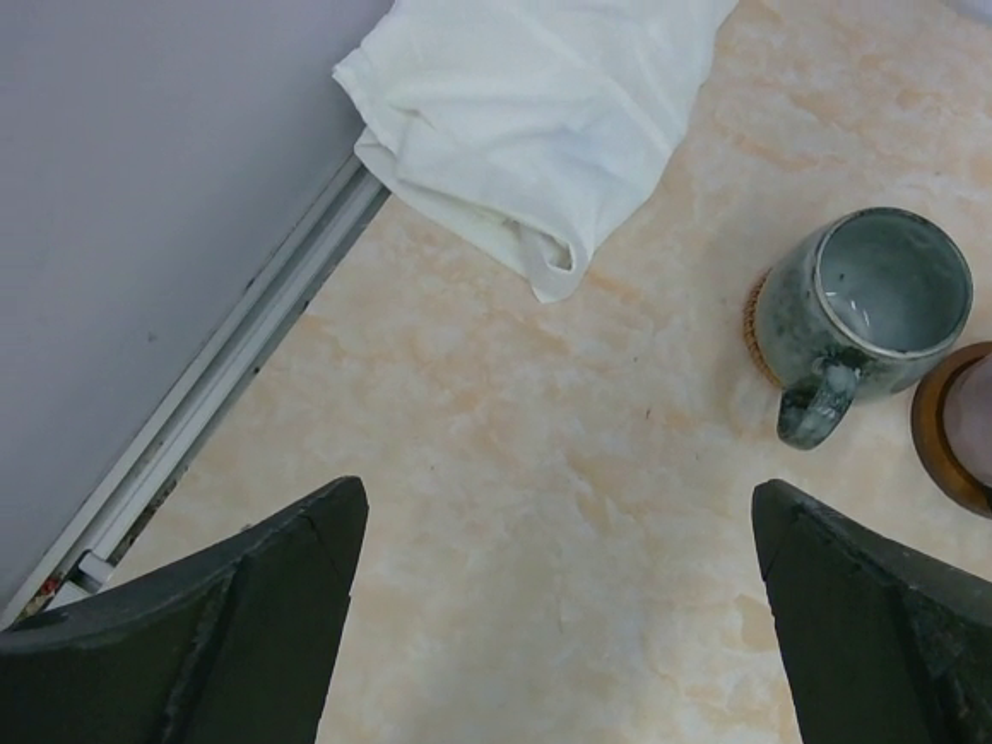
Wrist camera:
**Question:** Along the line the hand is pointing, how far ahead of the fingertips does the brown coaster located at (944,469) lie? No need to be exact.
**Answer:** The forward offset of the brown coaster located at (944,469) from the gripper's fingertips along the tool axis is 6 in.

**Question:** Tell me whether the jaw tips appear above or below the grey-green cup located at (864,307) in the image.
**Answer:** The jaw tips appear below the grey-green cup located at (864,307) in the image.

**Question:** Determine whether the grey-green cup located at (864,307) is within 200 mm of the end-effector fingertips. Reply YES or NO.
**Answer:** NO

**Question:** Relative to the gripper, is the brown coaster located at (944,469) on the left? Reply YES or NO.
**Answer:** NO

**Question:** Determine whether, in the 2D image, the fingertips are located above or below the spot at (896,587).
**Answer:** In the 2D image, the fingertips are above the spot at (896,587).

